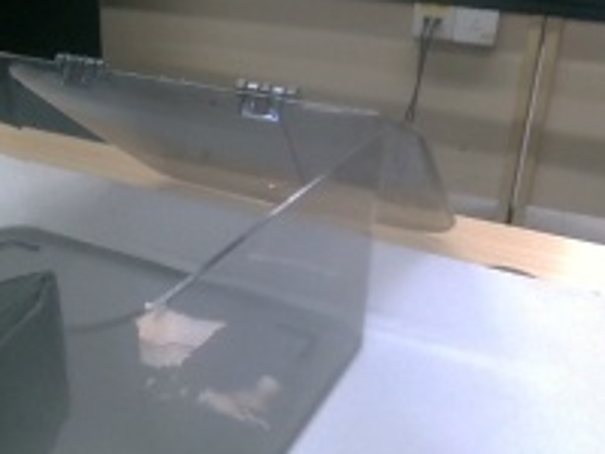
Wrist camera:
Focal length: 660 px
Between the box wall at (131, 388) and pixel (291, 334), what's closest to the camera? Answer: the box wall at (131, 388)
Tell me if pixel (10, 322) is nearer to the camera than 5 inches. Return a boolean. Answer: true
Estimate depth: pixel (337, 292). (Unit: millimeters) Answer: It's 240 millimeters away.
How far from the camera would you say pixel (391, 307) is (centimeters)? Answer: Roughly 31.2 centimeters from the viewpoint.
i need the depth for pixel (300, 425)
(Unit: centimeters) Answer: The camera is 23.6 centimeters from pixel (300, 425).
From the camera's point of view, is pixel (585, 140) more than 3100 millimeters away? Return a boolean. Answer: false
